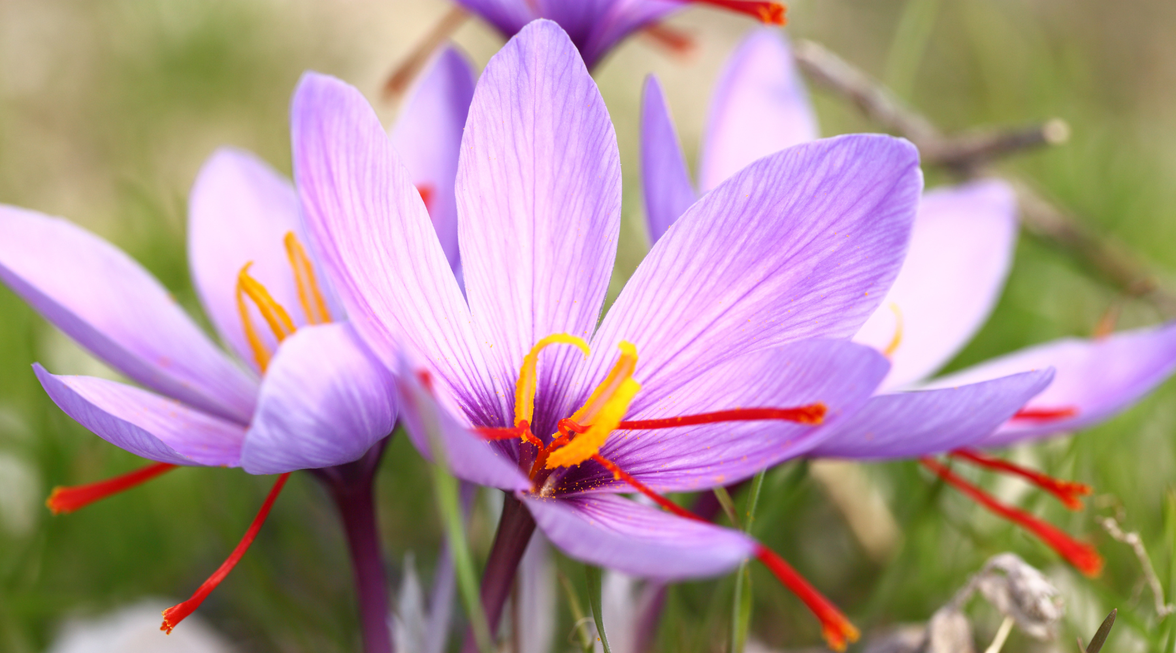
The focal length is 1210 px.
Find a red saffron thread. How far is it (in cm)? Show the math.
Pixel: (1027, 522)
Opposite edges: (921, 458), (1099, 569)
Size in the image = √((1099 − 921)² + (569 − 458)²) = 210 px
Physical size ≈ 2.1 cm
Distance from the camera = focal length × physical size ÷ size in the image = 1210 × 2.1 ÷ 210 = 12.1 cm
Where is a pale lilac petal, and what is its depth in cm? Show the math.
Pixel: (539, 204)
Opposite edges: (539, 411), (542, 20)
Size in the image = √((542 − 539)² + (411 − 20)²) = 391 px
Physical size ≈ 3.6 cm
Distance from the camera = focal length × physical size ÷ size in the image = 1210 × 3.6 ÷ 391 = 11.1 cm
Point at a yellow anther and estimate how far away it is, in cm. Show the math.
Pixel: (596, 428)
Opposite edges: (553, 469), (639, 383)
Size in the image = √((639 − 553)² + (469 − 383)²) = 122 px
Physical size ≈ 1.0 cm
Distance from the camera = focal length × physical size ÷ size in the image = 1210 × 1.0 ÷ 122 = 9.9 cm
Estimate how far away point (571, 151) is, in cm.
10.9
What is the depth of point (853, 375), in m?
0.10
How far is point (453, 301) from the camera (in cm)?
11.0
